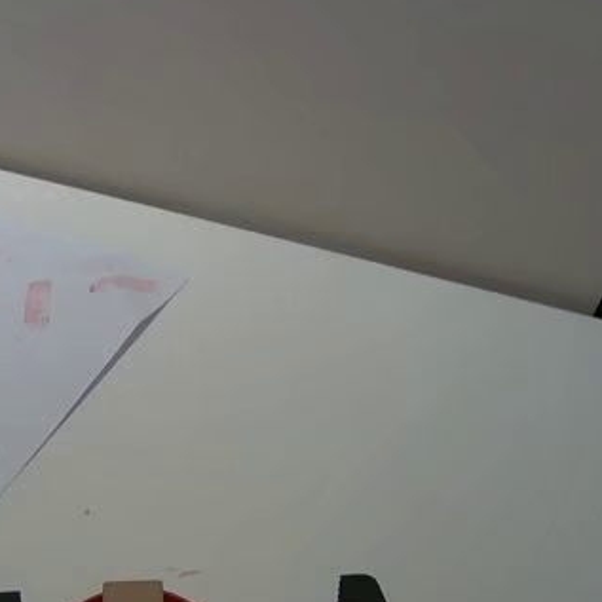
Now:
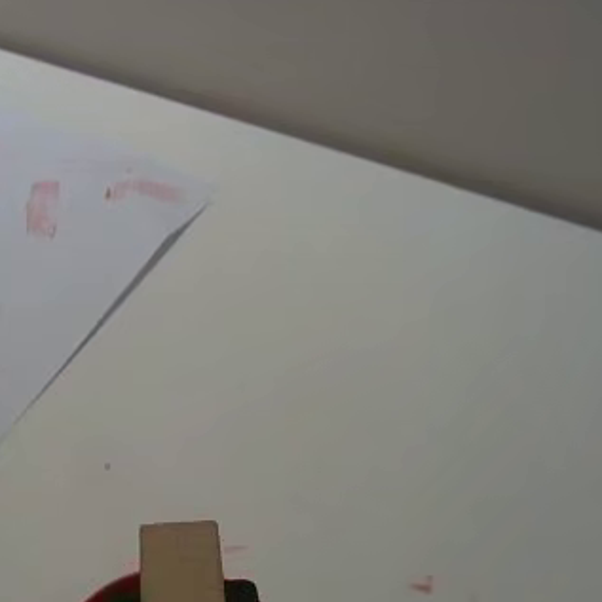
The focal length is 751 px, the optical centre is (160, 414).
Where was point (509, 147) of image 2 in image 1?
[431, 231]
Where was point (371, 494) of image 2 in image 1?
[308, 526]
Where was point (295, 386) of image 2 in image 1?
[246, 440]
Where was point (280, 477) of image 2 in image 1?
[232, 515]
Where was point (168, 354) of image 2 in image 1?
[140, 419]
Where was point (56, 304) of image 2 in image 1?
[48, 382]
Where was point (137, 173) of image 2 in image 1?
[117, 270]
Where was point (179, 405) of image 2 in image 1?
[149, 460]
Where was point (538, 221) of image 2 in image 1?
[459, 291]
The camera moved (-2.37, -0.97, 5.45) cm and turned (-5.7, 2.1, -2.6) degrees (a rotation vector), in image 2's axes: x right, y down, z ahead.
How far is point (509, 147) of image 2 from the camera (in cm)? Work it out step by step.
Match in image 1: (431, 231)
Lens distortion: small
Corrected for the turn = (431, 231) rotated by (5.7, -2.1, 2.6) degrees = (417, 165)
Disparity in x = 417 − 509 = -92 px
Pixels from centre = 417 − 160 = 257 px
Depth = (focal length × move right − pixels from centre × move ahead) ÷ disparity = (751 × (-2.37) − 257 × 5.45) ÷ (-92) = (-1779.87 − 1400.65) ÷ (-92) = -3180.52 ÷ (-92) = 34.6 cm
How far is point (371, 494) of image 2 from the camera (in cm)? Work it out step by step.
Match in image 1: (308, 526)
Lens distortion: small
Corrected for the turn = (308, 526) rotated by (5.7, -2.1, 2.6) degrees = (275, 456)
Disparity in x = 275 − 371 = -96 px
Pixels from centre = 275 − 160 = 115 px
Depth = (focal length × move right − pixels from centre × move ahead) ÷ disparity = (751 × (-2.37) − 115 × 5.45) ÷ (-96) = (-1779.87 − 626.75) ÷ (-96) = -2406.62 ÷ (-96) = 25.1 cm
